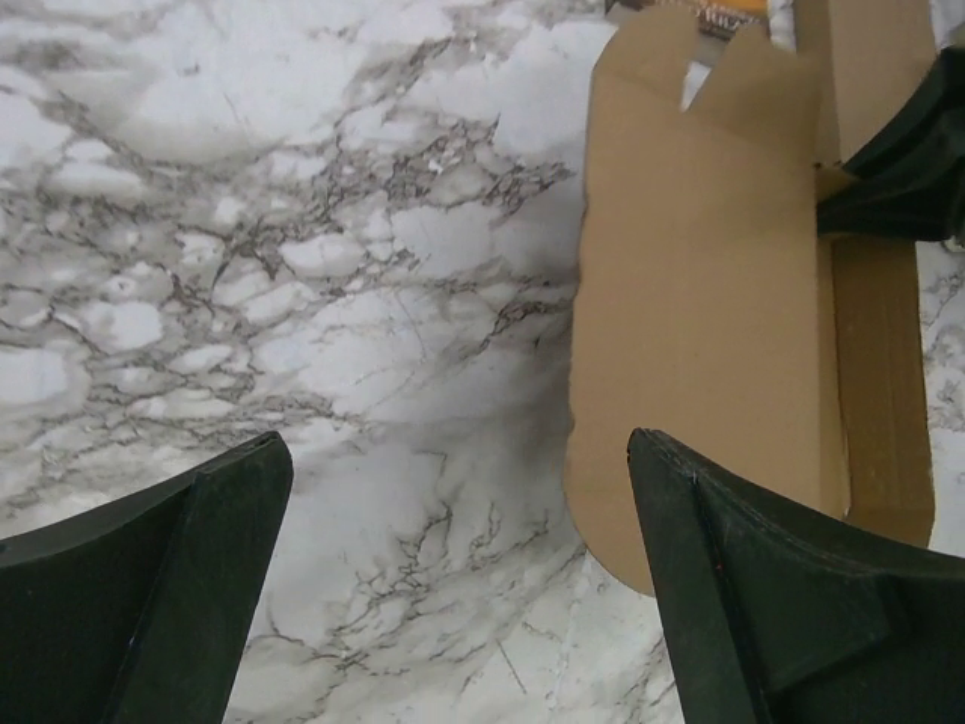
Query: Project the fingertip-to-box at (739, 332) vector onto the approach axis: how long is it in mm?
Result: roughly 100 millimeters
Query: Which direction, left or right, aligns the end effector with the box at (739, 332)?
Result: right
